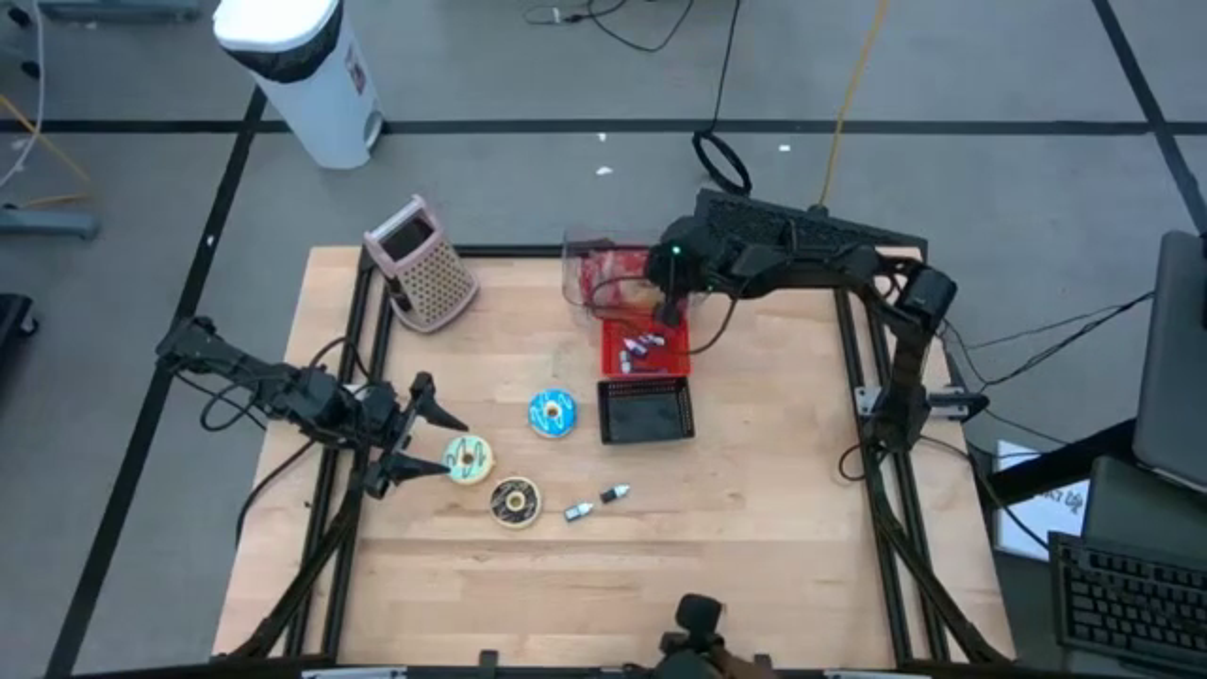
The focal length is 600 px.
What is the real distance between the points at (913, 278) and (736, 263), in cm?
24.0
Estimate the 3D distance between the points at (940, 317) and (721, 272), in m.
0.304
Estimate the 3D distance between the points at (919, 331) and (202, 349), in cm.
96.2
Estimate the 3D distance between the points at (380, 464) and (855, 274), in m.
0.647
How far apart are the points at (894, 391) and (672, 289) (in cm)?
38.1
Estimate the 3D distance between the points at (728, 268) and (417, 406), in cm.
49.1
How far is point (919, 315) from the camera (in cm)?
70.7
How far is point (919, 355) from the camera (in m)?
0.778
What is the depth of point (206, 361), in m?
0.855
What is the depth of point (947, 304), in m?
0.714
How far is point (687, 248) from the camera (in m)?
0.900
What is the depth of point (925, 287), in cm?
71.5
